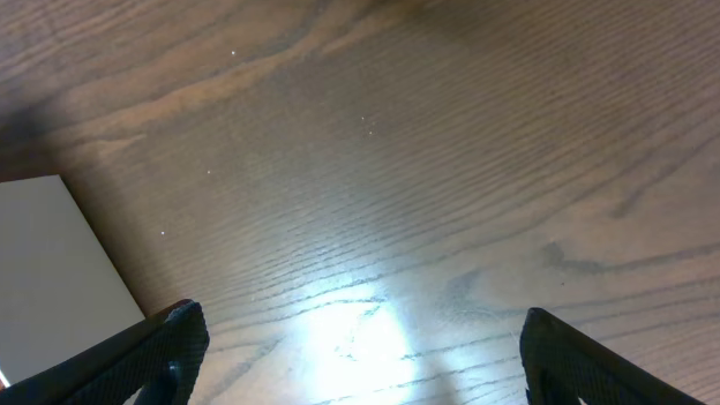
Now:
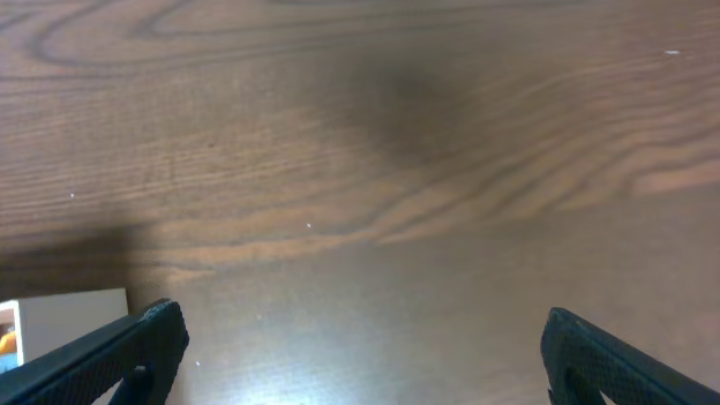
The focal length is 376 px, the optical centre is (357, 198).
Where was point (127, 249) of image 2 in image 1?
[43, 133]
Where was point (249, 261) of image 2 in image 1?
[178, 113]
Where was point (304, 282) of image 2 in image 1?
[245, 122]
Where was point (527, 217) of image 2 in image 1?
out of view
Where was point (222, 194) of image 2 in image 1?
[120, 40]
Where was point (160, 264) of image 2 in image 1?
[85, 141]
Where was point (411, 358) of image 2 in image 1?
[384, 179]
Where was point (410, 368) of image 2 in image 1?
[385, 190]
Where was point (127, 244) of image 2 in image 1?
[40, 126]
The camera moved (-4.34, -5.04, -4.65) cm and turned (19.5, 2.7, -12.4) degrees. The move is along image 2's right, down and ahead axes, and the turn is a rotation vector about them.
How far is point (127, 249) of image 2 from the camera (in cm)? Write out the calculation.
Match in image 1: (43, 133)
Lens distortion: small
Corrected for the turn = (43, 133) rotated by (-19.5, -2.7, 12.4) degrees = (30, 192)
Disparity in x = 30 − 127 = -97 px
Pixels from centre = 30 − 357 = -327 px
Depth = (focal length × move right − pixels from centre × move ahead) / disparity = (376 × (-4.34) − (-327) × (-4.65)) / (-97) = (-1631.84 − 1520.55) / (-97) = -3152.39 / (-97) = 32.5 cm
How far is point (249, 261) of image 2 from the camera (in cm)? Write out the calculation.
Match in image 1: (178, 113)
Lens distortion: small
Corrected for the turn = (178, 113) rotated by (-19.5, -2.7, 12.4) degrees = (171, 203)
Disparity in x = 171 − 249 = -78 px
Pixels from centre = 171 − 357 = -186 px
Depth = (focal length × move right − pixels from centre × move ahead) / disparity = (376 × (-4.34) − (-186) × (-4.65)) / (-78) = (-1631.84 − 864.9) / (-78) = -2496.74 / (-78) = 32.0 cm
